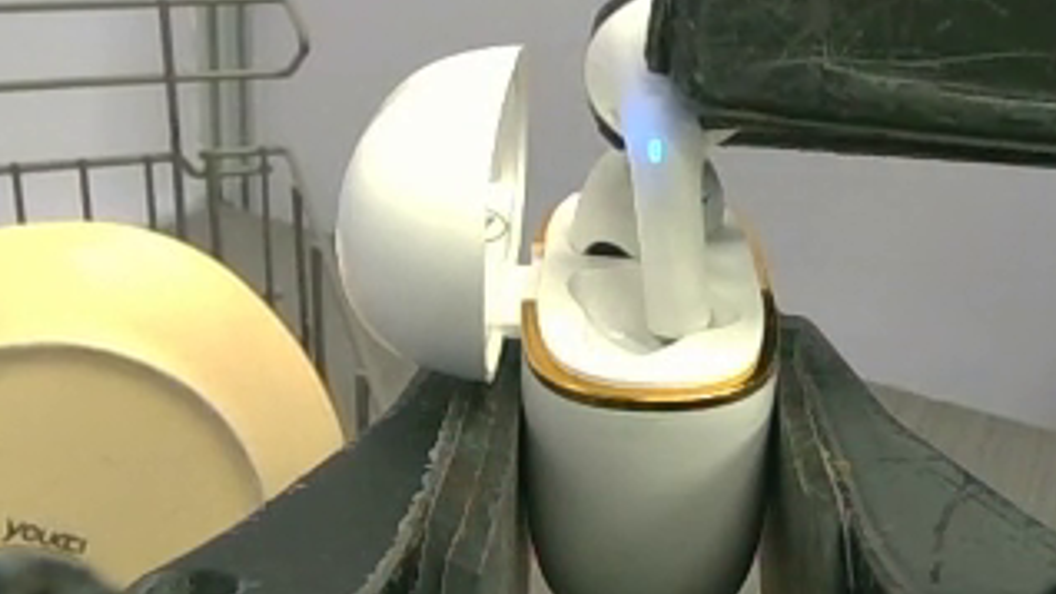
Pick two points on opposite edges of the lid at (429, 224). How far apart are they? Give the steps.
Physical span ≈ 2.9 cm
Edge pixels: (422, 366), (439, 62)
Span in the image = √((439 - 422)² + (366 - 62)²) = 304 px
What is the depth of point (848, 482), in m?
0.09
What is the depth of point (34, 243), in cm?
39.9
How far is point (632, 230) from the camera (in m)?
0.11
